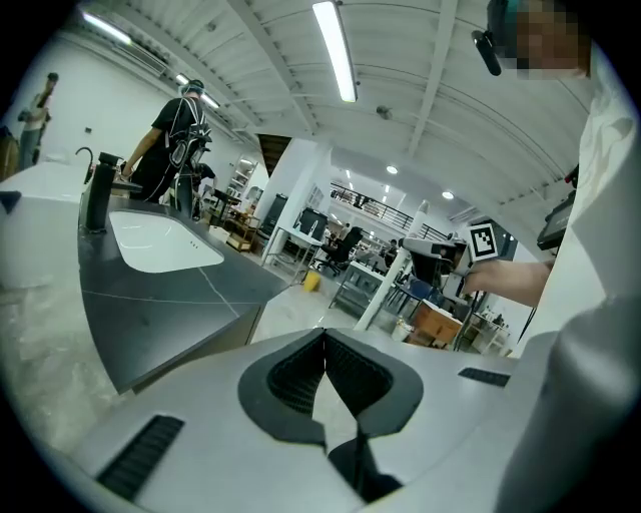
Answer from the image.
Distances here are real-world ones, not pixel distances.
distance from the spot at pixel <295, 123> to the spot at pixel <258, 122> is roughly 1.2 m
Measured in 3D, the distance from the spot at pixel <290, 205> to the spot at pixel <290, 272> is 1.2 m.
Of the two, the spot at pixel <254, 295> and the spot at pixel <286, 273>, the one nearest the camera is the spot at pixel <254, 295>.
